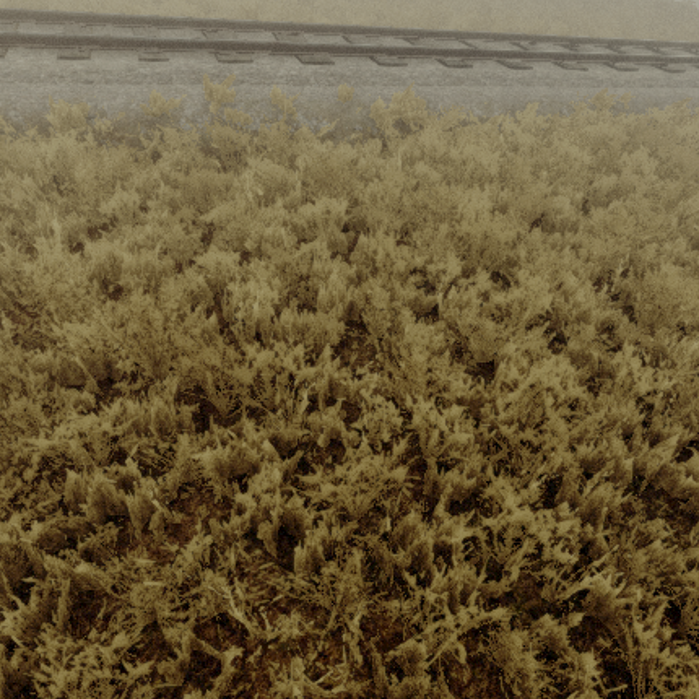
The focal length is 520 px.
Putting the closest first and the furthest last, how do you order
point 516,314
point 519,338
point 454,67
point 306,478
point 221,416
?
point 306,478 → point 221,416 → point 519,338 → point 516,314 → point 454,67

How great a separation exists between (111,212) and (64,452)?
9.59 feet

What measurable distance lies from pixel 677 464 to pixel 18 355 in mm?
4516

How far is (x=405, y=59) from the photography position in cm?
974

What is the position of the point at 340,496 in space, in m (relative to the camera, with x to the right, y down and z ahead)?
(-0.04, 0.84, 2.98)

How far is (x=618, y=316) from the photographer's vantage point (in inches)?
202

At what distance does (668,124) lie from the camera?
901cm

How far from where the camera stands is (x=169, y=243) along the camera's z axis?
526cm

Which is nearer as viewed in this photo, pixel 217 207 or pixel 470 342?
pixel 470 342

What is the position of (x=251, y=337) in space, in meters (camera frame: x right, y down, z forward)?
(-0.83, -0.11, 4.51)

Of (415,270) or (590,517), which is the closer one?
(590,517)

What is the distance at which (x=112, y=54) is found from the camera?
323 inches

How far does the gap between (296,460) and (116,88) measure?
22.0 ft

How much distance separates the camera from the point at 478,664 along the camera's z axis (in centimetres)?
281

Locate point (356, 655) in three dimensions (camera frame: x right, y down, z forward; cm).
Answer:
(4, 140, 240)

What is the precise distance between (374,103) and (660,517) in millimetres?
6718

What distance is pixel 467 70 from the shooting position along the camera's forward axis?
9571 millimetres

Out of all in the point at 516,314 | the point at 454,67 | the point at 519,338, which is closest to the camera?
the point at 519,338

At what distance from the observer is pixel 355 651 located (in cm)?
246

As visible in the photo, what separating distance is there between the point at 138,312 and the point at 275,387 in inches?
43.6

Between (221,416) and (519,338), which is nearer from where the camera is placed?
(221,416)

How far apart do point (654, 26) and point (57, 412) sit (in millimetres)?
23194

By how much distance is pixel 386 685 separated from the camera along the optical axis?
2.57m
